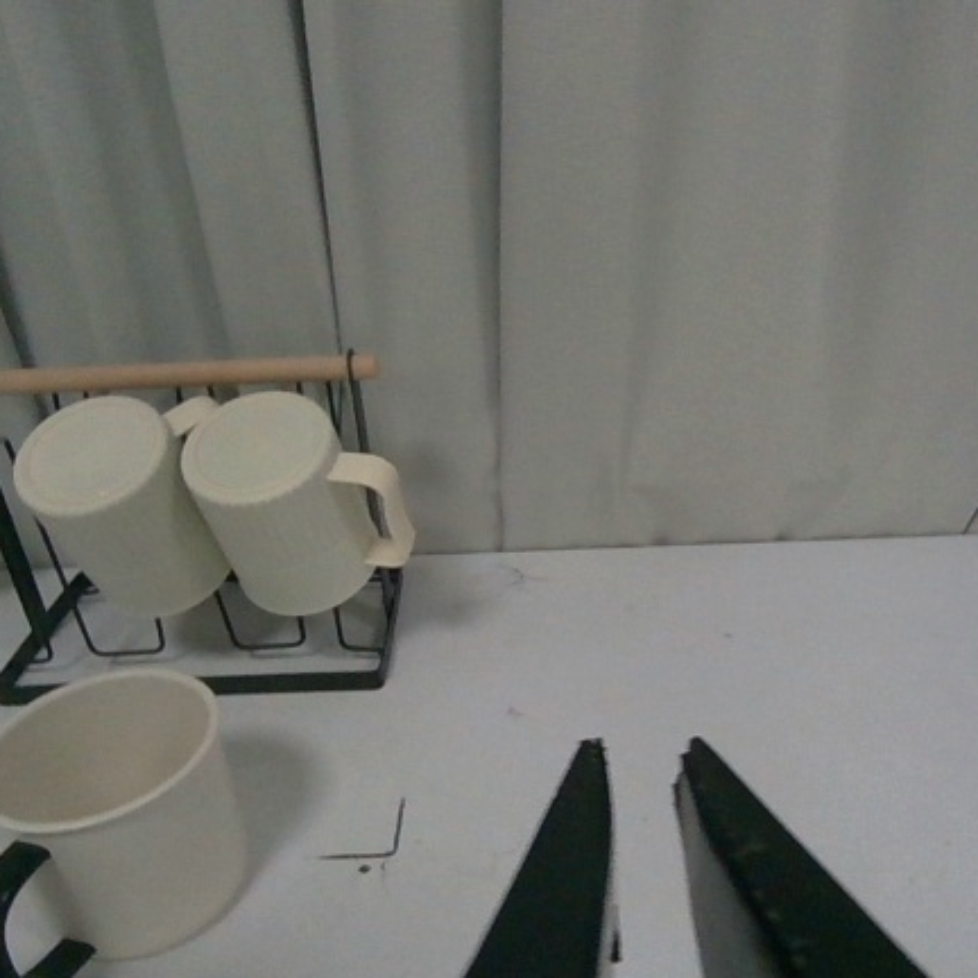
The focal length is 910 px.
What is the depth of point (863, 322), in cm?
53.7
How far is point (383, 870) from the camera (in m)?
0.41
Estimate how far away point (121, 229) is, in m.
0.50
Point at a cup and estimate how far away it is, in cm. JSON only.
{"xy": [109, 786], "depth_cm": 40.7}
